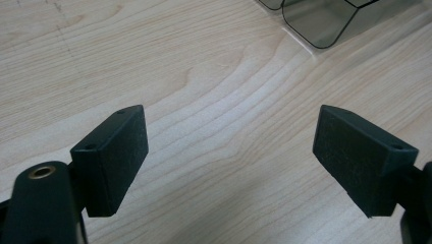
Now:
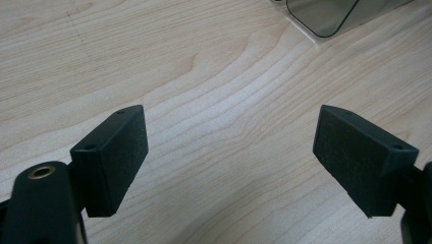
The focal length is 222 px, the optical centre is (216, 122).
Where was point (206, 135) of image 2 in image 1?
[201, 156]
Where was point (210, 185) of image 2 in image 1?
[205, 210]
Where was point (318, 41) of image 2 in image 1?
[315, 52]
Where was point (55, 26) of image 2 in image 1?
[45, 41]
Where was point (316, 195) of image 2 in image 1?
[315, 218]
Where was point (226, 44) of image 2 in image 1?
[221, 57]
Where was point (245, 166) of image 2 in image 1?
[241, 188]
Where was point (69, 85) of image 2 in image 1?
[59, 105]
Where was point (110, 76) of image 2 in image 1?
[101, 94]
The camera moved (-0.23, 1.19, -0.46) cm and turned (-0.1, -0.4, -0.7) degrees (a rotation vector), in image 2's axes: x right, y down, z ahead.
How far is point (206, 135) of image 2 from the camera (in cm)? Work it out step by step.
Same point in image 1: (201, 156)
Lens distortion: small
With the camera's turn undone = (201, 156) rotated by (0.1, 0.4, 0.7) degrees = (202, 155)
Disparity in y = 155 - 135 = 20 px
Pixels from centre = 155 - 122 = 33 px
Depth = (focal length * move down - pixels from centre * move ahead) / disparity = (222 * 1.19 - 33 * (-0.46)) / 20 = (264.18 - (-15.18)) / 20 = 279.36 / 20 = 14.0 cm
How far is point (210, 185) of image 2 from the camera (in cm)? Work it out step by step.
Same point in image 1: (205, 210)
Lens distortion: small
With the camera's turn undone = (205, 210) rotated by (0.1, 0.4, 0.7) degrees = (205, 209)
Disparity in y = 209 - 185 = 24 px
Pixels from centre = 209 - 122 = 87 px
Depth = (focal length * move down - pixels from centre * move ahead) / disparity = (222 * 1.19 - 87 * (-0.46)) / 24 = (264.18 - (-40.02)) / 24 = 304.2 / 24 = 12.7 cm
